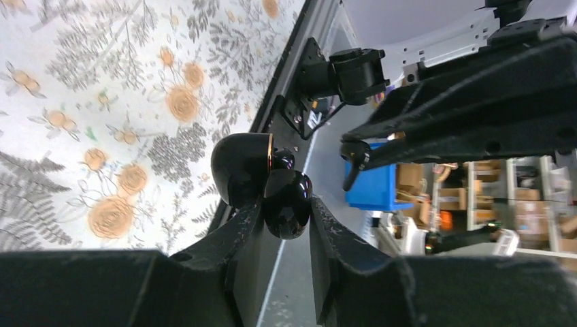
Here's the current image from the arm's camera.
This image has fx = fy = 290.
<question>What size is the tiny black earbud @ (287, 197) along its longest edge? Give it in millimetres. Number only.</question>
<answer>31</answer>
<question>In the real world, how wide is the tiny black earbud @ (287, 197)? Give it in millimetres. Number only.</question>
<answer>22</answer>
<question>Tell me the distance from the viewpoint to the tiny black earbud @ (287, 197). Give it in millimetres. Number only.</question>
<answer>122</answer>
